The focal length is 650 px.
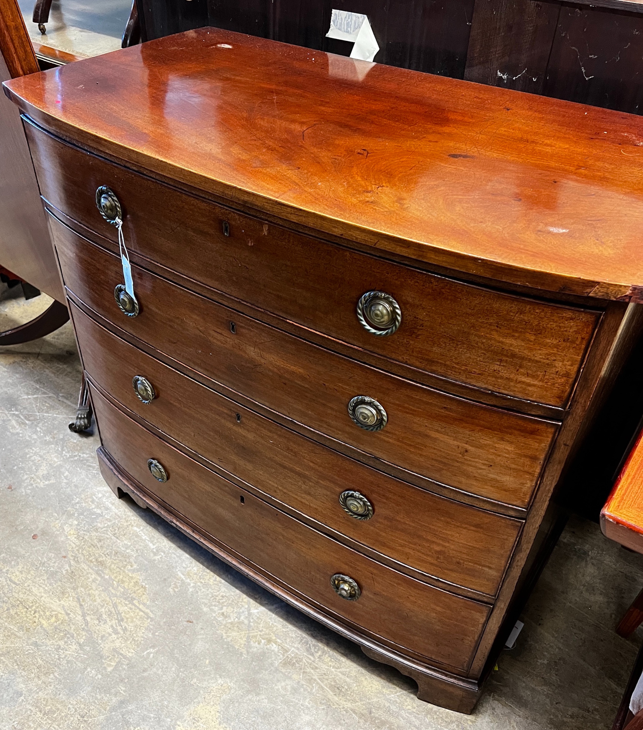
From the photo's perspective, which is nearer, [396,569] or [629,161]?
[629,161]

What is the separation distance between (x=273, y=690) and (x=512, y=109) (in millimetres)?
1239

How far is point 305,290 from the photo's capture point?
3.10 feet

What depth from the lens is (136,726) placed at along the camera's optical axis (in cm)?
130

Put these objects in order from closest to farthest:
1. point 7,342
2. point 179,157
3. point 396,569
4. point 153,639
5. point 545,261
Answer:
point 545,261, point 179,157, point 396,569, point 153,639, point 7,342

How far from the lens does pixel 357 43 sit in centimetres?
136

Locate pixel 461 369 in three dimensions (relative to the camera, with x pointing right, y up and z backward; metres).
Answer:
(0.19, -0.01, -0.87)

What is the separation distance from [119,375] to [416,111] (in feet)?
2.71

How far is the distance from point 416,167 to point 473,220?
0.16 metres

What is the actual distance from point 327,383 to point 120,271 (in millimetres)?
478

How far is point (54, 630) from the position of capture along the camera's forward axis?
1.46 m

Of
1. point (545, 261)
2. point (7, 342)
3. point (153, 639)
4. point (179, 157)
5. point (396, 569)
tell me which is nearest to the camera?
point (545, 261)

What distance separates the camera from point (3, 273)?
2352 mm

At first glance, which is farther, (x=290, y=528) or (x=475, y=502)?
(x=290, y=528)

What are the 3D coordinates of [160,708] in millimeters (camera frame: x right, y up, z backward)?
(-331, -707, -1332)

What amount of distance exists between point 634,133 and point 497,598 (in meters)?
0.80

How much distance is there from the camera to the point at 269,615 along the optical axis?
1.51m

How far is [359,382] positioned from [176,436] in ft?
1.85

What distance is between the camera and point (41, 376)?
7.04 feet

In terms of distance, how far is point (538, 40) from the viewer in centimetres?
116

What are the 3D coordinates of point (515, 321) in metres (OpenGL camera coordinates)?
(0.24, 0.05, -0.80)

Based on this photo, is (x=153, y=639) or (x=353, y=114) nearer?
(x=353, y=114)

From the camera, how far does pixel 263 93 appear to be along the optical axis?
1.16 meters
